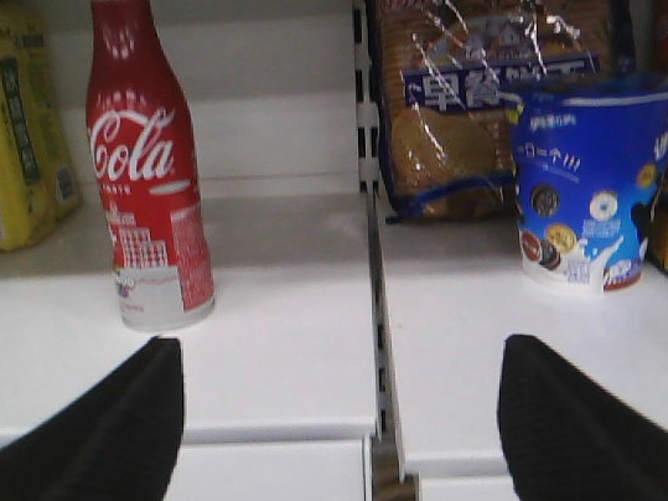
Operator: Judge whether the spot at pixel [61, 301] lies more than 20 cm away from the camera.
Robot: Yes
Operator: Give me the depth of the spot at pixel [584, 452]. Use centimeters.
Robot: Approximately 8.5 cm
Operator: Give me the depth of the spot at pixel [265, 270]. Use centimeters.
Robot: Approximately 40.6 cm
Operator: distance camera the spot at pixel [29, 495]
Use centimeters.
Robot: Approximately 6.7 cm
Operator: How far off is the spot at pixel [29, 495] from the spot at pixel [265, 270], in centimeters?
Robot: Approximately 34.0 cm
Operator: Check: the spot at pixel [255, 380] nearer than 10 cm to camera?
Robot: No
